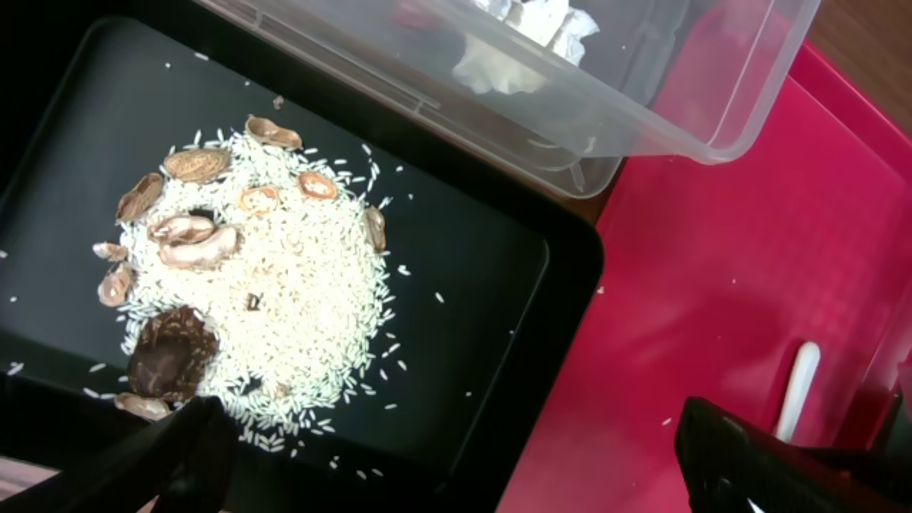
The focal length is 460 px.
How far does the arm still need to advance before the fingertips are even with the shallow black rectangular tray at (495, 250) in inches? Roughly is fine. Digits only.
Answer:
6
What is the fingertip distance to the red serving tray at (758, 244) in inches? Roughly is fine. Digits only.
Answer:
12
Relative to my gripper, is the shallow black rectangular tray at (495, 250) on the left or the right?
Answer:
right
